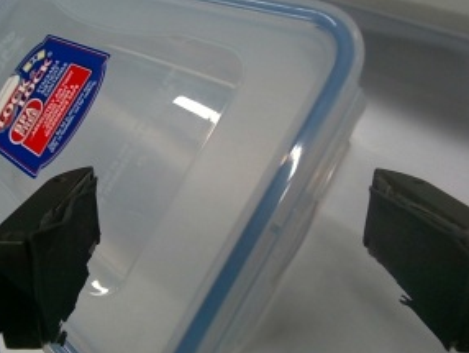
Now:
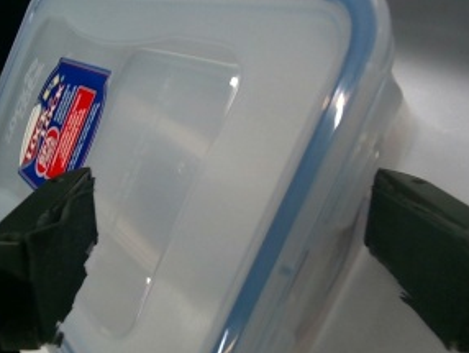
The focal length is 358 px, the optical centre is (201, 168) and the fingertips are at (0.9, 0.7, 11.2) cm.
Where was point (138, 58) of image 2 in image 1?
[139, 48]
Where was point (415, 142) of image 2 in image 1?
[350, 156]
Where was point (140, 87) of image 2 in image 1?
[139, 75]
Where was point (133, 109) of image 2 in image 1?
[133, 92]
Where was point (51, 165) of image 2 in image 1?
[32, 133]
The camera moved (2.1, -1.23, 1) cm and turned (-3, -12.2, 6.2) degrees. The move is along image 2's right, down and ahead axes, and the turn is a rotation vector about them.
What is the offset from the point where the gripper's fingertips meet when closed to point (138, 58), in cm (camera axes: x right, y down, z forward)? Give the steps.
In image 1: (139, 48)
Lens distortion: small
Corrected for the turn = (139, 48) rotated by (3, 12.2, -6.2) degrees = (202, 32)
Shift in x = 202 - 138 = 64 px
Pixels from centre = 202 - 201 = 1 px
Depth = (focal length * move right - pixels from centre * move ahead) / shift = (358 * 2.1 - 1 * 1) / 64 = (751.8 - 1) / 64 = 750.8 / 64 = 11.7 cm
Right of the camera = (x - centre x) * depth / focal length = (138 - 201) * 11.7 / 358 = -2.1 cm
Down from the camera = (y - centre y) * depth / focal length = (58 - 168) * 11.7 / 358 = -3.6 cm
Offset = (right, down, depth) - fingertips = (-2.1, -3.6, 11.7) - (0.9, 0.7, 11.2) = (-3.0, -4.3, 0.5) cm
Between the fingers? no
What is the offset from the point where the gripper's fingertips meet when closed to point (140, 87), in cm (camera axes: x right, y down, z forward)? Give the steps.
In image 1: (139, 75)
Lens distortion: small
Corrected for the turn = (139, 75) rotated by (3, 12.2, -6.2) degrees = (205, 60)
Shift in x = 205 - 140 = 65 px
Pixels from centre = 205 - 201 = 4 px
Depth = (focal length * move right - pixels from centre * move ahead) / shift = (358 * 2.1 - 4 * 1) / 65 = (751.8 - 4) / 65 = 747.8 / 65 = 11.5 cm
Right of the camera = (x - centre x) * depth / focal length = (140 - 201) * 11.5 / 358 = -2.0 cm
Down from the camera = (y - centre y) * depth / focal length = (87 - 168) * 11.5 / 358 = -2.6 cm
Offset = (right, down, depth) - fingertips = (-2.0, -2.6, 11.5) - (0.9, 0.7, 11.2) = (-2.9, -3.3, 0.3) cm
Between the fingers? no
